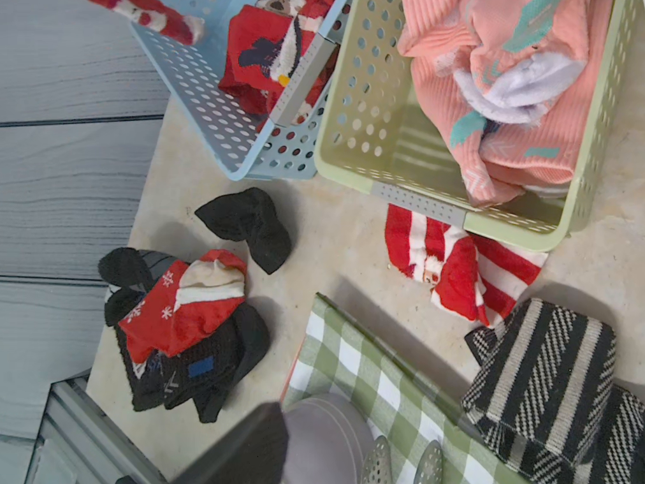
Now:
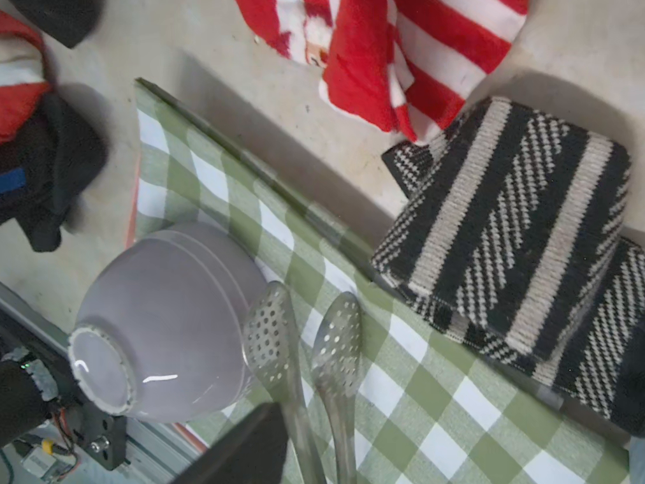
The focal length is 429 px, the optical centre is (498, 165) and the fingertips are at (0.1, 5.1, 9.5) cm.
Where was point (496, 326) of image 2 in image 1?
[539, 438]
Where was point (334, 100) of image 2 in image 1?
[443, 302]
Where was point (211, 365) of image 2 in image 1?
out of view
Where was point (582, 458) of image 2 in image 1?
out of view
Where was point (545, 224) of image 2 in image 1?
[565, 373]
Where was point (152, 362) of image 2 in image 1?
out of view
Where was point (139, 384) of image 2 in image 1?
out of view
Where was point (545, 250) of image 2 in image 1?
[566, 389]
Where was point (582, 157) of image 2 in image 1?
[585, 332]
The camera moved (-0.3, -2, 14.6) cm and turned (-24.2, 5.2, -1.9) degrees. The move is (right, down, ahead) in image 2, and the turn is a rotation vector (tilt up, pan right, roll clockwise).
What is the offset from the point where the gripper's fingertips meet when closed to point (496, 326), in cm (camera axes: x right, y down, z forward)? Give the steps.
Match in image 1: (539, 438)
Lens distortion: small, but non-square pixels can throw off triangulation
Estimated depth ≈ 15.7 cm
Right of the camera ≈ -0.1 cm
Down from the camera ≈ 5.5 cm
Offset = (right, down, depth) - fingertips = (-0.1, 5.5, 15.7) - (0.1, 5.1, 9.5) = (-0.2, 0.4, 6.2) cm
Between the fingers? no
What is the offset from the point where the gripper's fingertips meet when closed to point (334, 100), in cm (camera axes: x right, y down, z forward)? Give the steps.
Match in image 1: (443, 302)
Lens distortion: small
Corrected for the turn = (443, 302) rotated by (24.2, -5.2, 1.9) degrees = (404, 114)
Parallax in x = 404 - 334 = 70 px
Pixels from centre = 404 - 498 = -94 px
Depth = (focal length * move right - pixels from centre * move ahead) / parallax = (429 * (-0.3) - (-94) * 14.6) / 70 = (-128.7 - (-1372.4)) / 70 = 1243.7 / 70 = 17.8 cm
Right of the camera ≈ -6.8 cm
Down from the camera ≈ -2.5 cm
Offset = (right, down, depth) - fingertips = (-6.8, -2.5, 17.8) - (0.1, 5.1, 9.5) = (-6.9, -7.6, 8.3) cm
Between the fingers? no
